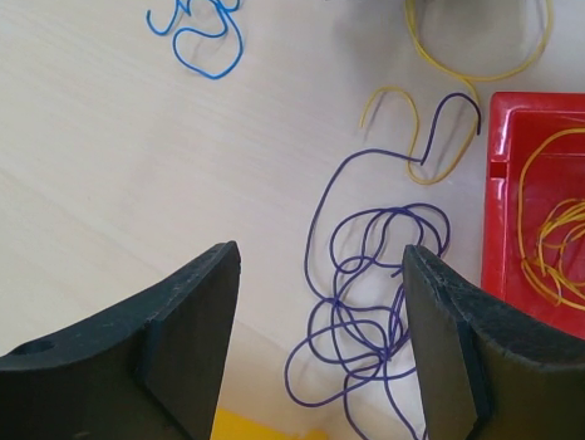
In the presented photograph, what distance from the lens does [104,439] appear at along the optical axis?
0.070 metres

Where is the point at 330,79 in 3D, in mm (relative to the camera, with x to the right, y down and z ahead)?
(25, -90, 313)

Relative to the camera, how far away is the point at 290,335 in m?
0.306

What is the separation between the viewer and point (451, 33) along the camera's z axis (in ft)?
0.945

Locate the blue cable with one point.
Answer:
[220, 6]

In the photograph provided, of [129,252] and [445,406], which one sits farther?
[129,252]

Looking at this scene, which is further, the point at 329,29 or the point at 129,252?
the point at 129,252

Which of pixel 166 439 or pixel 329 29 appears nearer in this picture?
pixel 166 439

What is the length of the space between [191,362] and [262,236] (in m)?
0.213

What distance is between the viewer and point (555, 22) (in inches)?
10.52

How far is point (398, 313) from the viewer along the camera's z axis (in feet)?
0.931

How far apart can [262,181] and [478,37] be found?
0.161 meters

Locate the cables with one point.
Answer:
(360, 324)

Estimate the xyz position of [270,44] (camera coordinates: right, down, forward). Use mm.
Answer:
(-15, -119, 331)

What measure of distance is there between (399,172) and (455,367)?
0.714 ft

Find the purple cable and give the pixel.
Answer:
(337,301)

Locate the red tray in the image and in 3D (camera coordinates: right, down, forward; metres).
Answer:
[495,206], at (0.085, -0.005, 0.199)

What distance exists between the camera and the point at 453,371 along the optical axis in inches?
3.32

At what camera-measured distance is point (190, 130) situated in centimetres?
34.6

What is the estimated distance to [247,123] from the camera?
331 millimetres

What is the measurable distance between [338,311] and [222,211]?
0.102 metres
